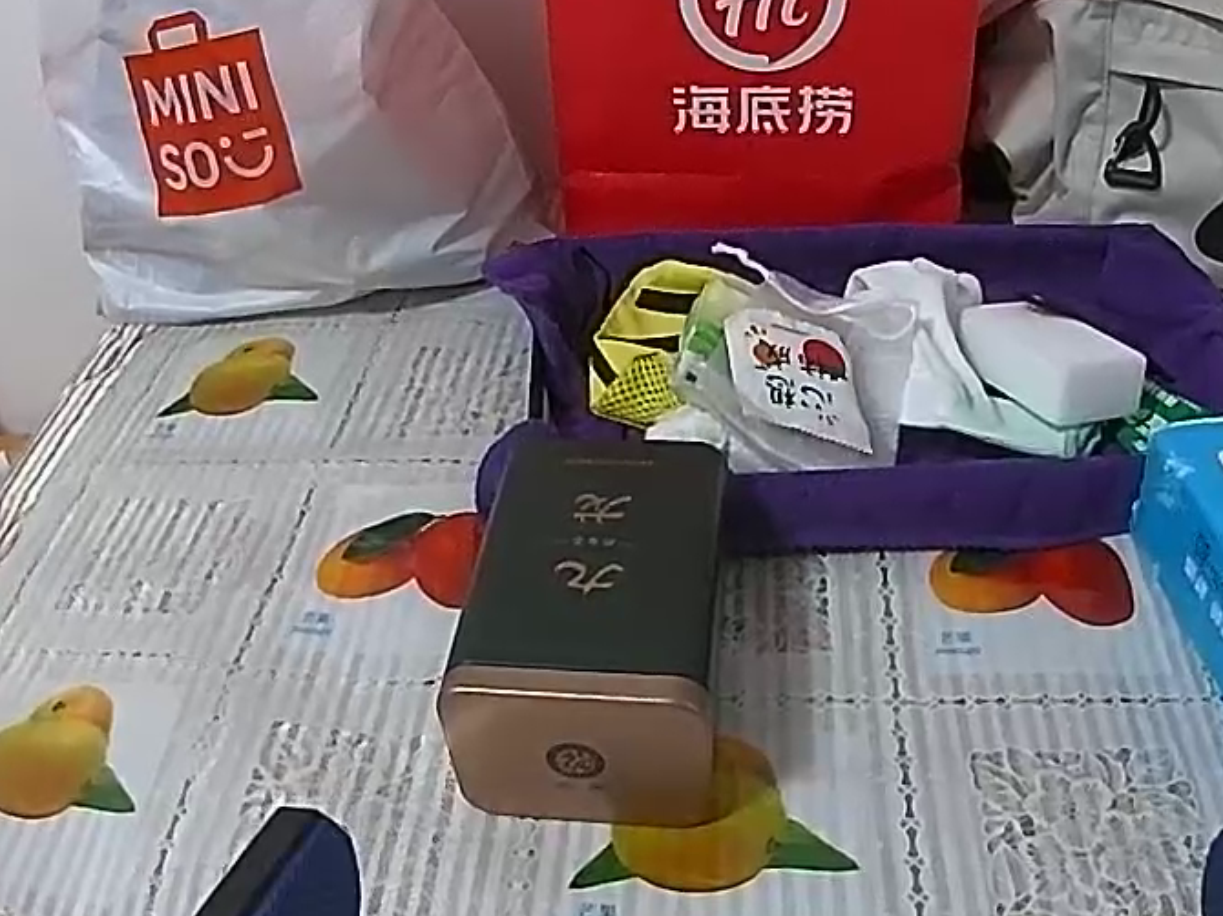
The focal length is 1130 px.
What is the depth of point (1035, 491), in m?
0.441
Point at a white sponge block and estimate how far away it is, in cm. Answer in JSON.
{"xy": [1046, 362], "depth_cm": 47.5}
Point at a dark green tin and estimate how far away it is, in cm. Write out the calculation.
Location: (590, 634)
Opposite edges: (460, 616), (713, 636)
Span in pixels = sqrt((713 - 460)**2 + (636 - 616)**2) = 254 px
Physical span ~ 7.8 cm
Distance = focal length * physical span / span in pixels = 1130 * 7.8 / 254 = 34.7 cm
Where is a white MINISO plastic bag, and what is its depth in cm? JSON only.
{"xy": [254, 30], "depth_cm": 44.0}
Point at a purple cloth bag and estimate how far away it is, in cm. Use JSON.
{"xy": [948, 506], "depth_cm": 43.7}
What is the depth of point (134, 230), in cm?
51.4
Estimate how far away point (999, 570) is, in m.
0.444
